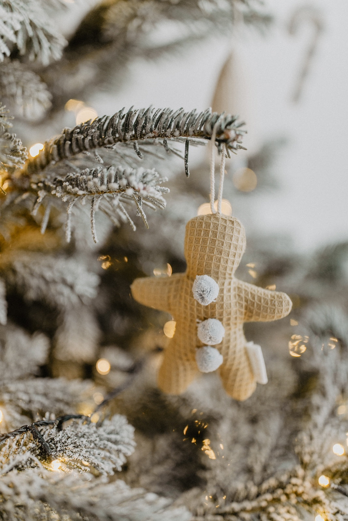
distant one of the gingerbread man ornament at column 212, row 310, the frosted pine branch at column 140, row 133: The gingerbread man ornament
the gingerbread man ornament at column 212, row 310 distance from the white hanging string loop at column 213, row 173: 9 cm
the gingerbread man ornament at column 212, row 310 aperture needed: 10 cm
